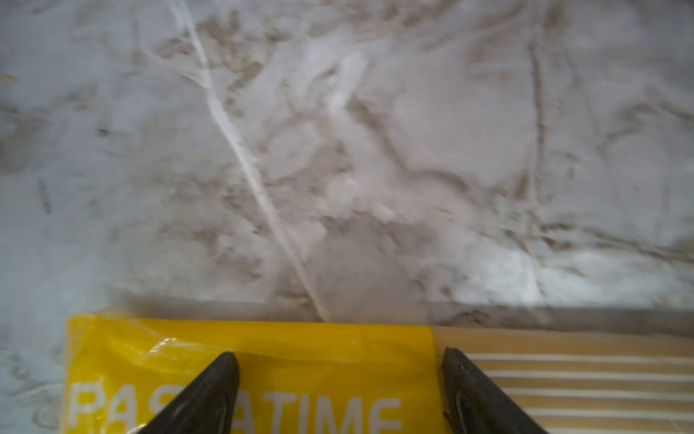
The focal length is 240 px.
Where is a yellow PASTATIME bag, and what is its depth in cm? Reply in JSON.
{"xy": [331, 378], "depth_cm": 9.5}
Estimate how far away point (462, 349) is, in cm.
10.6
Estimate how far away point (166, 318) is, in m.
0.118
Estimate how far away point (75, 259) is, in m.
0.120
